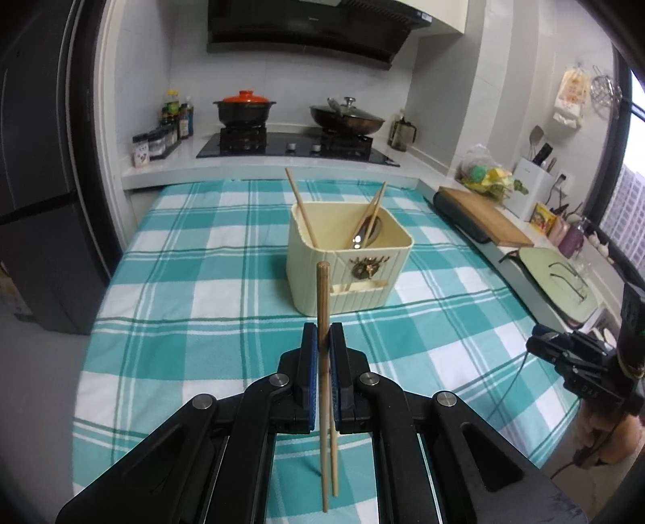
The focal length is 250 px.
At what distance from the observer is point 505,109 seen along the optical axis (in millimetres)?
699

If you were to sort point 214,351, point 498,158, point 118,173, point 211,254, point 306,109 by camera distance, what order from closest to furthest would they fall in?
point 214,351 → point 211,254 → point 118,173 → point 498,158 → point 306,109

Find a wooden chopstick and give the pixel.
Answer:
(323, 306)

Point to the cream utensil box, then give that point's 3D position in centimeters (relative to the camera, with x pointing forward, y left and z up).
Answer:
[347,278], at (32.5, -3.5, -1.5)

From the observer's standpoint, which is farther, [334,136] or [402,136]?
[402,136]

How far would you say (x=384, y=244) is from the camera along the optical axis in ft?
1.334

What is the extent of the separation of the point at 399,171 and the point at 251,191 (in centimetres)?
53.8

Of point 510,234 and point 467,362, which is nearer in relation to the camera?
point 467,362

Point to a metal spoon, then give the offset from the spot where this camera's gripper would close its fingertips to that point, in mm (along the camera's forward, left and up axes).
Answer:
(360, 238), offset (285, -67, 83)

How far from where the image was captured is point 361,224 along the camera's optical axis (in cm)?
40.9

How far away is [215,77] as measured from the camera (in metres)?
0.846

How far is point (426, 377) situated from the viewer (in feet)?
1.002

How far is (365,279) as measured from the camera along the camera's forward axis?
1.100 feet

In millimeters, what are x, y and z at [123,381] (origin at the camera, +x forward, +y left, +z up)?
(222, 255, -149)

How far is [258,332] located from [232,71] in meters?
1.186

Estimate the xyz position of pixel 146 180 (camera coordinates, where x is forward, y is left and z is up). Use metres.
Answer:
(0.594, 0.531, 0.266)

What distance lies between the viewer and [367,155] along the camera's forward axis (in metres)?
0.917

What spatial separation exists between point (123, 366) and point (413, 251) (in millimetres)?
593

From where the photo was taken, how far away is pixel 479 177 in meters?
0.805

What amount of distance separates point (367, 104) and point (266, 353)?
1.306m
